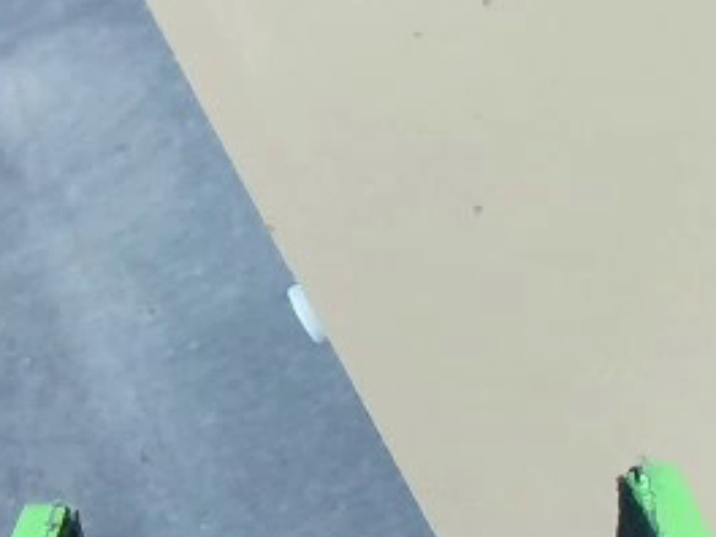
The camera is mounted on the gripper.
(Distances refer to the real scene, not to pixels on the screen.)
distance from the spot at pixel (253, 321) to the spot at pixel (668, 98) is roughly 989 mm
From where the picture was taken, the spot at pixel (88, 302) is about 1382 mm away.
Measured from the camera, the farther of the spot at pixel (112, 66) and the spot at pixel (654, 500) is the spot at pixel (112, 66).
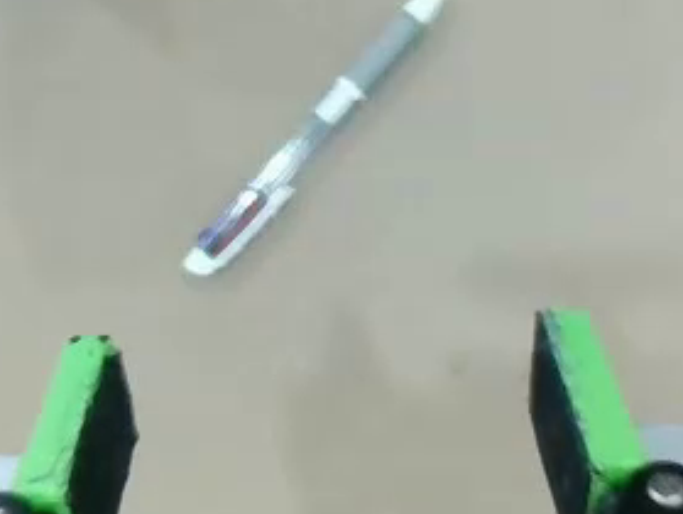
distance from the spot at pixel (206, 140) to the spot at pixel (351, 108) is roughly 58 mm
From where the picture was taken, the spot at pixel (292, 417) is about 327 mm away.
Measured from the camera, the farther of the spot at pixel (625, 458) and the spot at pixel (351, 108) is the spot at pixel (351, 108).
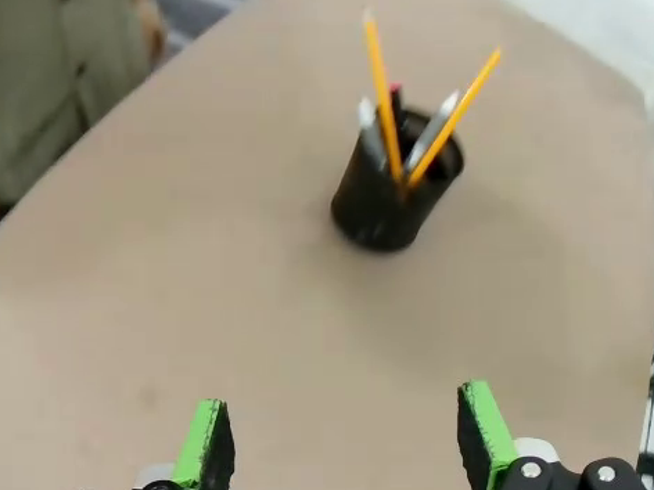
distance from the spot at pixel (308, 287) to the pen holder at (392, 191) is roughly 100 mm
From where the picture was taken, the spot at pixel (308, 287) is about 389 mm away.
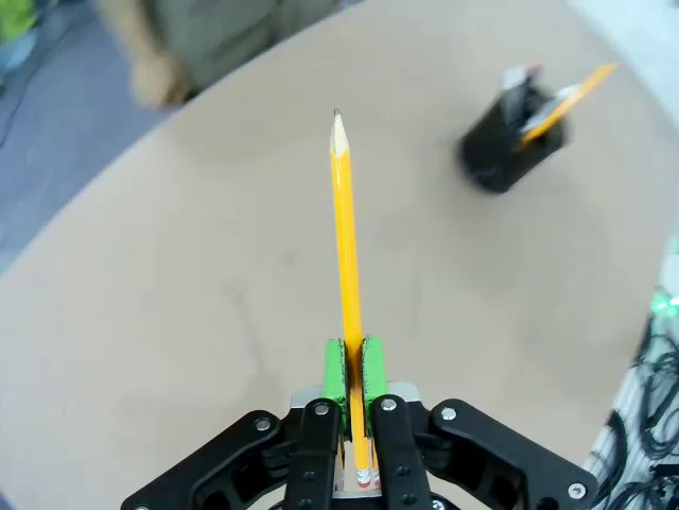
distance from the pencil at (346, 255) to the spot at pixel (515, 136) is roughly 259 mm
From where the picture was taken, the pencil at (346, 255) is about 134 mm away.
